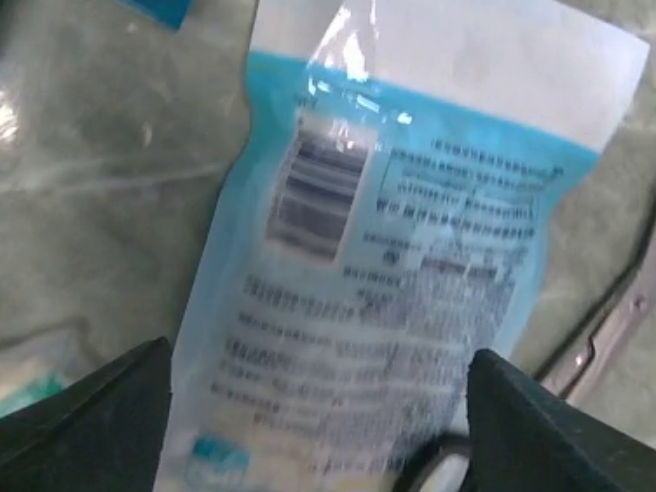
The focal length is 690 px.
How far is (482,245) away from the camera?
0.161 metres

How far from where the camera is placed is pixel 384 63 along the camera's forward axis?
0.143 meters

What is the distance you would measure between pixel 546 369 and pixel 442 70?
9.8 cm

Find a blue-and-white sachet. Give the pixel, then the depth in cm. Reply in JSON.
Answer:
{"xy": [391, 274], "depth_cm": 15.7}

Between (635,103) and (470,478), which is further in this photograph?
(470,478)

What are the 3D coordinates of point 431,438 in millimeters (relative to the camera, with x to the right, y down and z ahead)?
(29, 55, 191)

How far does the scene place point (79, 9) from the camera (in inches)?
5.46

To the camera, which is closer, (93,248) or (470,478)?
(93,248)

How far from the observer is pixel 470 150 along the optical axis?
15.1 centimetres

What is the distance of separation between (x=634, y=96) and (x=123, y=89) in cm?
12.5

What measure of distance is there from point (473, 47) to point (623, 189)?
0.215 feet

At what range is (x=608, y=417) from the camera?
0.209 metres

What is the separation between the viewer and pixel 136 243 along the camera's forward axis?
15.7 centimetres

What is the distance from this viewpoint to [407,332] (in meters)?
0.166

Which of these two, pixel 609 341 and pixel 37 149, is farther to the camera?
pixel 609 341

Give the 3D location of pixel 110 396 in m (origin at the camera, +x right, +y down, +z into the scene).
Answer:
(-0.036, 0.025, 0.112)

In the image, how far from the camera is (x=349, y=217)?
14.9 cm

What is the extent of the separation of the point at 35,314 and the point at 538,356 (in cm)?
13.4
